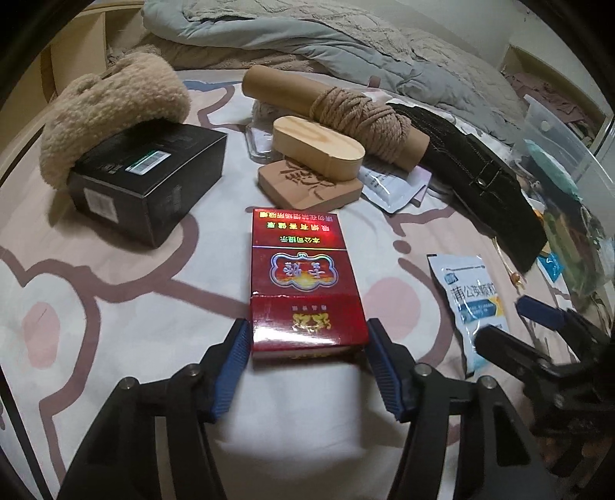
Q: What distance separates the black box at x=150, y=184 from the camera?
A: ~0.10 meters
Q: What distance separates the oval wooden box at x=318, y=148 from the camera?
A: ~0.17 meters
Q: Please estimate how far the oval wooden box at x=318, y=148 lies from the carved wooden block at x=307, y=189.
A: ~0.04 meters
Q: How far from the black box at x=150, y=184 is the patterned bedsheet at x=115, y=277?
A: ~0.06 meters
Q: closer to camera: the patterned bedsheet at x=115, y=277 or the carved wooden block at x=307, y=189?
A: the patterned bedsheet
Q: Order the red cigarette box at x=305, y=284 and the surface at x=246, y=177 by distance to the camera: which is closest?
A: the red cigarette box at x=305, y=284
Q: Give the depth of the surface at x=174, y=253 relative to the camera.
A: ~0.13 meters
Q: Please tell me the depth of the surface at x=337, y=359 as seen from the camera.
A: ~0.12 meters
